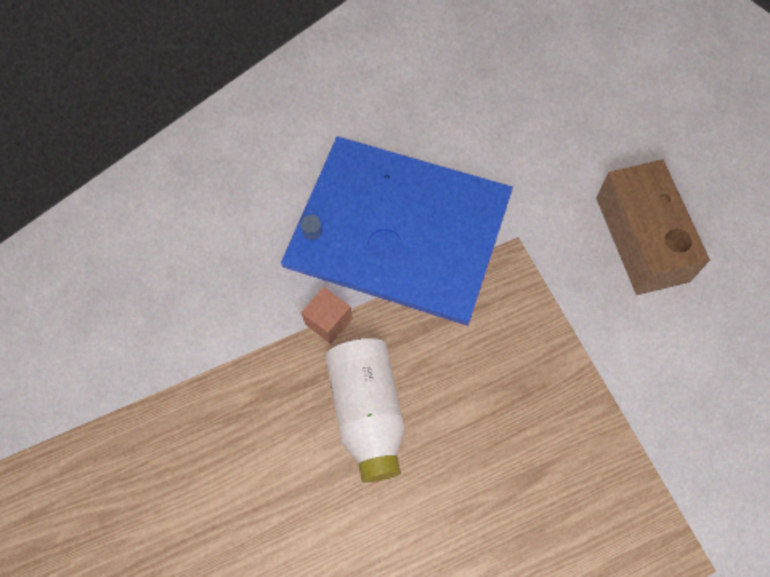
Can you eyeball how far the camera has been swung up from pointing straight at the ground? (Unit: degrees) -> Approx. 23 deg.
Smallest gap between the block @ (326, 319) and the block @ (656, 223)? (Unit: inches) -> Approx. 9.4 inches.
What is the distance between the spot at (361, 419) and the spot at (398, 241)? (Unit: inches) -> Approx. 6.9 inches.
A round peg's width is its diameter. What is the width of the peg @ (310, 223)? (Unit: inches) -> Approx. 0.7 inches.
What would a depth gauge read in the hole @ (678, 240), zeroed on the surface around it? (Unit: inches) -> Approx. 0.8 inches.
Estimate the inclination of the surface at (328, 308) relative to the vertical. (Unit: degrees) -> Approx. 90 deg.
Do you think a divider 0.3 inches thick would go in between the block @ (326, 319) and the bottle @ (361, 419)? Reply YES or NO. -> YES.
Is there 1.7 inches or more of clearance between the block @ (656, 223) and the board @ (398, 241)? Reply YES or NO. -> YES.
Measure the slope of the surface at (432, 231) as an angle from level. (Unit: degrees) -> Approx. 0 deg.
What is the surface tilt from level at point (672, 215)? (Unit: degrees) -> Approx. 0 deg.
